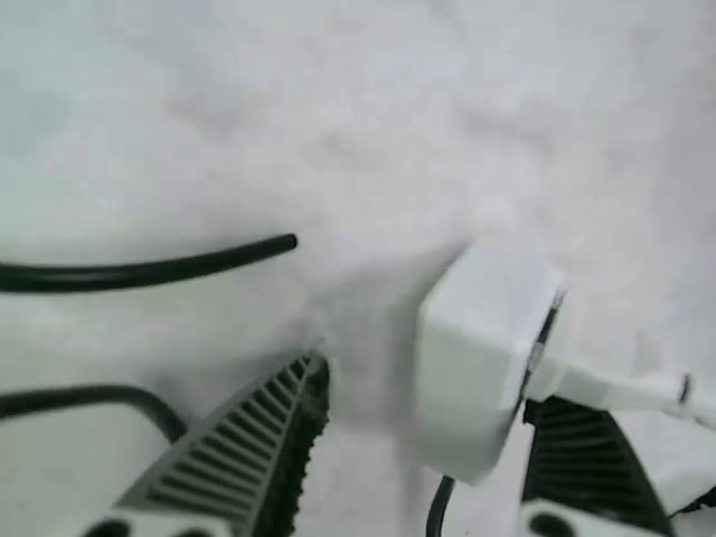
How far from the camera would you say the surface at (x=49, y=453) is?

~115 millimeters.

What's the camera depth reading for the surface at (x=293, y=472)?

~98 millimeters.

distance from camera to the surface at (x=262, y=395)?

~103 millimeters.

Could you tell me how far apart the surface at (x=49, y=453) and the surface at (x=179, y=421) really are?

~29 millimeters.

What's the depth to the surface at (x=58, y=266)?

~89 millimeters.

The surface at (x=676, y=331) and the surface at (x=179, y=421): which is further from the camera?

The surface at (x=676, y=331).

